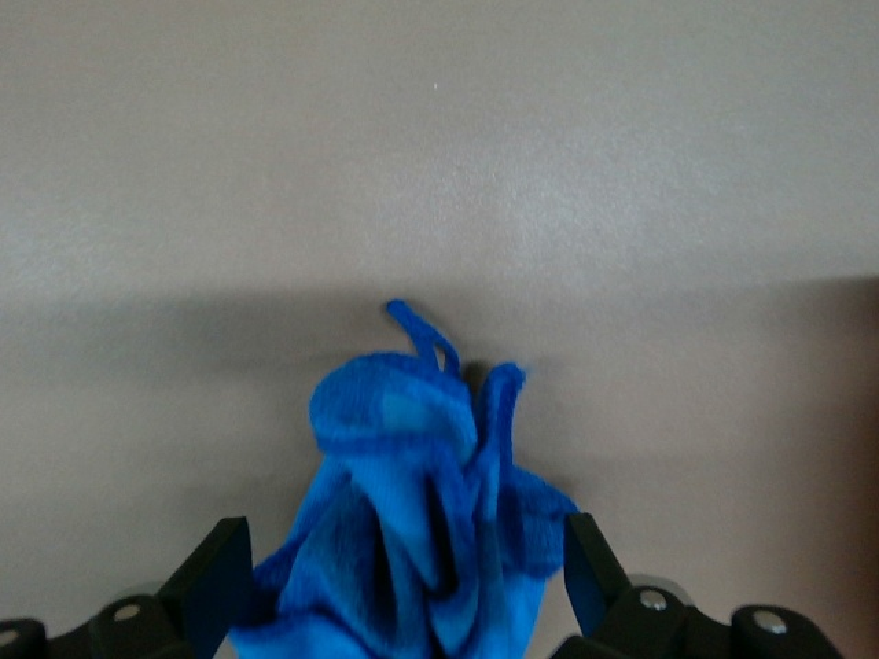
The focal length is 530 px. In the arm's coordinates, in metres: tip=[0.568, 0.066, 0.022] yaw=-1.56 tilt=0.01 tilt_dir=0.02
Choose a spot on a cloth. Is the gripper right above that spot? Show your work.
Cloth: pixel (422, 549)
Spot straight below the gripper: (407, 525)
Error right in the picture ≈ 0.005 m
Error up in the picture ≈ 0.004 m
Picture right, in the arm's axes = (cos(yaw), sin(yaw)) = (cos(-1.56), sin(-1.56)) = (0.011, -1.000)
Picture up, in the arm's axes = (-sin(yaw), cos(yaw)) = (1.000, 0.011)
Move = error right × picture right + error up × picture up = 0.005 × (0.011, -1.000) + 0.004 × (1.000, 0.011) = (0.004, -0.005) m
New position = tip + move = (0.568, 0.066) + (0.004, -0.005) = (0.572, 0.061) m
Length of the move = √(0.004² + (-0.005)²) = 0.006 m
Lined up (within 0.02 m)? 0.006 < 0.02, so yes
